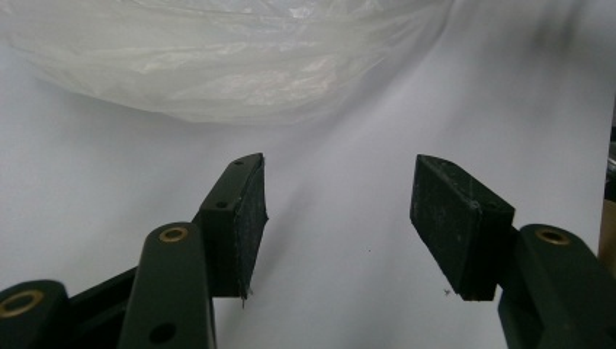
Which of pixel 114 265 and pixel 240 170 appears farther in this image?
pixel 114 265

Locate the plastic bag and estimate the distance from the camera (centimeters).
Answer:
[220,60], 18.1 centimeters

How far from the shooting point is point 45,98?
0.494 feet

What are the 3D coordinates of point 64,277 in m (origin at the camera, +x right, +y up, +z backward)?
(-0.097, -0.041, -0.125)

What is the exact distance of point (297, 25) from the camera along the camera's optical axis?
0.676ft

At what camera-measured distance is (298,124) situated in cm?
17.7

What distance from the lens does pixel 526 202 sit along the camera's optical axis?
0.625ft

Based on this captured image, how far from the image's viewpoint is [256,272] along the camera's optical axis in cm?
14.2

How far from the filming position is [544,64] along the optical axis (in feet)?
0.819

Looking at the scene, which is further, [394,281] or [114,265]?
[394,281]

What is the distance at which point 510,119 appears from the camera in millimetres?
215

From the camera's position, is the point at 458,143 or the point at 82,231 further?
the point at 458,143

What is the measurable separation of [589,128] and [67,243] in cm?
32.9

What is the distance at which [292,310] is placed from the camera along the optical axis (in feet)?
0.455

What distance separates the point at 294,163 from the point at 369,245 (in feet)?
0.186

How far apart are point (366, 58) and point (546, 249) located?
0.564 ft

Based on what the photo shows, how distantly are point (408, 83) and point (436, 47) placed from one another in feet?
0.152

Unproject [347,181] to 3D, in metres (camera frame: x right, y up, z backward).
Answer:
(0.021, -0.003, -0.170)
